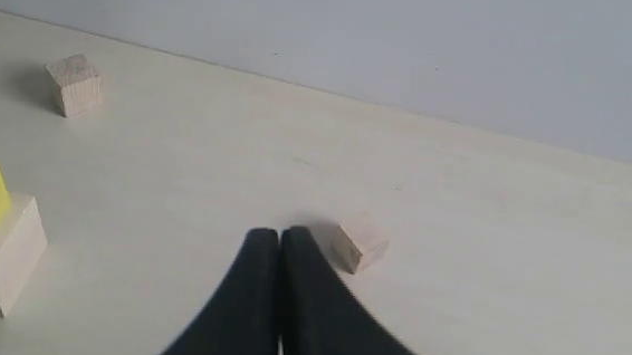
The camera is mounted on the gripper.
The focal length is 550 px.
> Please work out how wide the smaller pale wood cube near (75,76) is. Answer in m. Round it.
0.06 meters
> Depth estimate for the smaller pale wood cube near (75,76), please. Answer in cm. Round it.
67 centimeters
